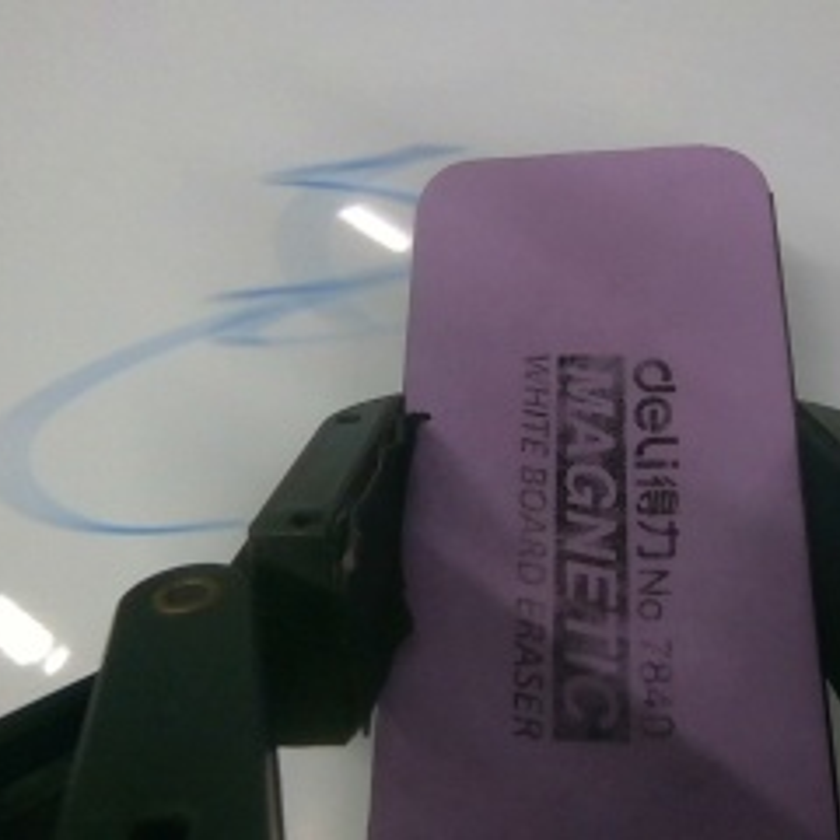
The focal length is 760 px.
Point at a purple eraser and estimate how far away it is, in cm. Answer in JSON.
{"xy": [603, 708], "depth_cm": 7.7}
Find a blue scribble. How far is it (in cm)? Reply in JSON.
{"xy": [236, 327], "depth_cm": 13.7}
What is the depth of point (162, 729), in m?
0.051
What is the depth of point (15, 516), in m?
0.128
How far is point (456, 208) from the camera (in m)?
0.094
